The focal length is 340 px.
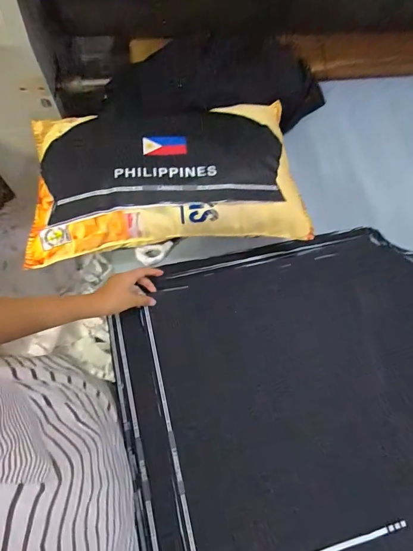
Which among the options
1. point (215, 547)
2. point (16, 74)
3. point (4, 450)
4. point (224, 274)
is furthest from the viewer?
point (16, 74)

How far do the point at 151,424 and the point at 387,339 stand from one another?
0.437m

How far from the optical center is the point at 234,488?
0.535 meters

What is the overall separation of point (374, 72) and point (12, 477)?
1134 millimetres

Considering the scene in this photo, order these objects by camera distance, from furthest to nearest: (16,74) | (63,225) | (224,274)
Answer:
(16,74) > (224,274) > (63,225)

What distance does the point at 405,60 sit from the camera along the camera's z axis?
893 millimetres

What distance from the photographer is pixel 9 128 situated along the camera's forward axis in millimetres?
900

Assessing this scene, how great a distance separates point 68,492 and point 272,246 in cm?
53.2

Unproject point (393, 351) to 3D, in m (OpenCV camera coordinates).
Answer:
(0.331, 0.135, 0.606)

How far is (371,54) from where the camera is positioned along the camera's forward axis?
87.2 cm

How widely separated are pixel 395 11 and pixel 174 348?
2.952ft

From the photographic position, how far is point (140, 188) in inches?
22.06

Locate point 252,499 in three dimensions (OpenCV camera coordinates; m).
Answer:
(0.071, 0.346, 0.527)

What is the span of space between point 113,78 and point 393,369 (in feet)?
3.021

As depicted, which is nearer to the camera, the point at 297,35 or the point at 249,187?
the point at 249,187

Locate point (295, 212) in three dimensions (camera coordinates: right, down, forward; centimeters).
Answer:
(15.7, -11.1, 60.1)

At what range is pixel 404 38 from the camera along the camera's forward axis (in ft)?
2.756

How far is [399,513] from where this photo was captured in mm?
518

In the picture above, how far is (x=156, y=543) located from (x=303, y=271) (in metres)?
0.501

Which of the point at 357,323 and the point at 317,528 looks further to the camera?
the point at 357,323

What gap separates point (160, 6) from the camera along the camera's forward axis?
73.1 cm

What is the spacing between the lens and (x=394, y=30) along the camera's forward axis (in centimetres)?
81.9

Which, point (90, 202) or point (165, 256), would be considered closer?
point (90, 202)
